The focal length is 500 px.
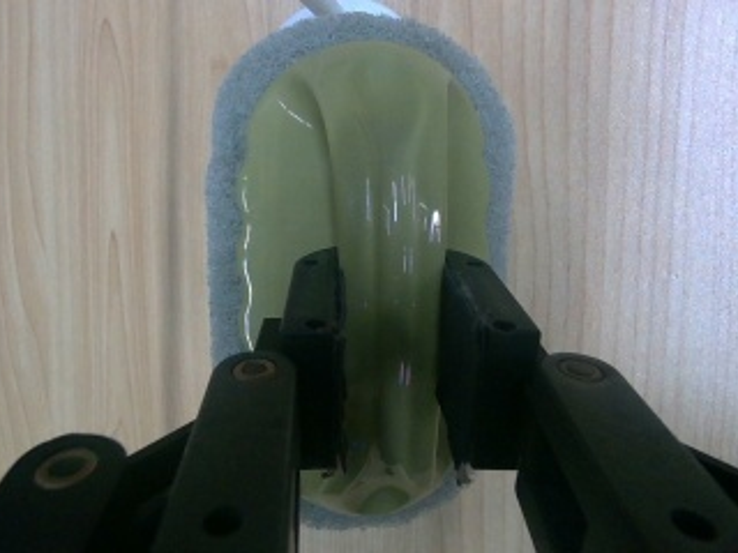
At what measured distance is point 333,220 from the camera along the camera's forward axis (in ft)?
0.336

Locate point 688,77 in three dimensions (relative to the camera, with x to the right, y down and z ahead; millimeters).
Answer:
(97, -61, 158)

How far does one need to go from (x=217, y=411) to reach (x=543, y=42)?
0.532 feet

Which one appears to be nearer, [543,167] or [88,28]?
[543,167]

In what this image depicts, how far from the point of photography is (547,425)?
70 millimetres

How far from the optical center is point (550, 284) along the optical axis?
17.5 centimetres

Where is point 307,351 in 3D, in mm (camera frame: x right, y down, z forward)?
(-9, 11, 76)

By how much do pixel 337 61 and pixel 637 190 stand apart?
11.3 cm

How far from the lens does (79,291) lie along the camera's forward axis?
0.782ft

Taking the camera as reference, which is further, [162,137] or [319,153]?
[162,137]

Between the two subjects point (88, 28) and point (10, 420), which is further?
point (10, 420)

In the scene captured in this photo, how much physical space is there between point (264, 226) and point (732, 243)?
14.1 centimetres

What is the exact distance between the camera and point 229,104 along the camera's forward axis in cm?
12.0

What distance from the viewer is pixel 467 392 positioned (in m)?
0.082

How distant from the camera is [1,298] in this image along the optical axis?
25.6 cm

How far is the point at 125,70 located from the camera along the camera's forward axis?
220 mm

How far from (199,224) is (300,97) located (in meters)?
0.127

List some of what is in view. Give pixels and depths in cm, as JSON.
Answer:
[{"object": "scrubber", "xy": [360, 173], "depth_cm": 9.7}]
